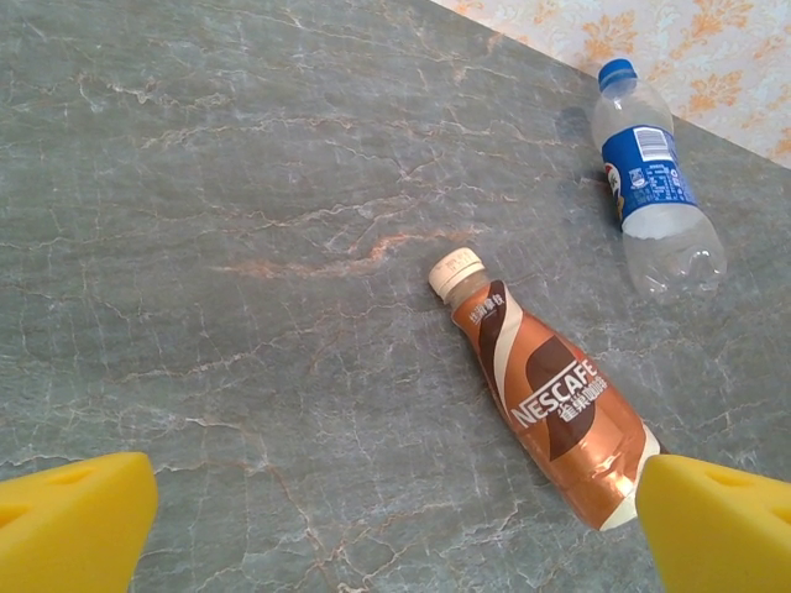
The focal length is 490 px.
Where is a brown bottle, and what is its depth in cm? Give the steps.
Location: (544, 395)
Opposite edges: (503, 417), (583, 352)
Span in pixels = √((583 − 503)² + (417 − 352)²) = 103 px
Real span ≈ 5.5 cm
Depth = focal length × real span ÷ span in pixels = 490 × 5.5 ÷ 103 = 26.2 cm
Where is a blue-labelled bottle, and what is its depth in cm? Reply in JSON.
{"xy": [649, 185], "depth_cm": 36.7}
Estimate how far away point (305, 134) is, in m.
0.32
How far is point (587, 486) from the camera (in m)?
0.24
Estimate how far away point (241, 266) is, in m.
0.26
